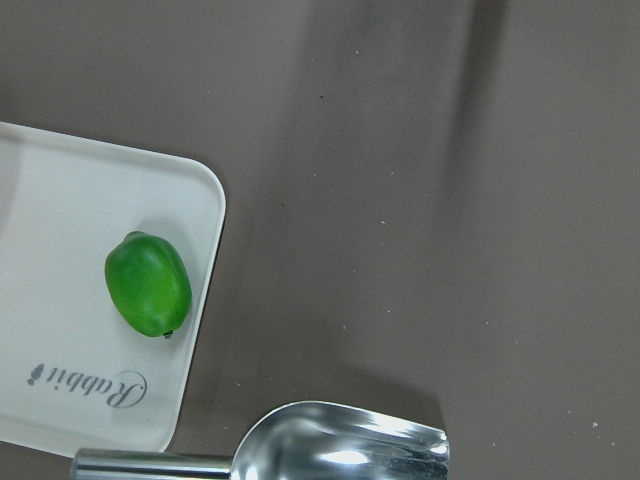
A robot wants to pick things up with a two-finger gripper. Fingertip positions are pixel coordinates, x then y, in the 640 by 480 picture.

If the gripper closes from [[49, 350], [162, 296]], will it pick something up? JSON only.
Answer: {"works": false, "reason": "finger_hits_object"}

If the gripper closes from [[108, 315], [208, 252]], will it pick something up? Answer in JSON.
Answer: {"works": true}

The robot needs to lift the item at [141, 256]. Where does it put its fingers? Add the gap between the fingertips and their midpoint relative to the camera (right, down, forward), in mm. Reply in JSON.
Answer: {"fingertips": [[100, 266], [214, 298]], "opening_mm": 84, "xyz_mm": [-114, 30, 321]}

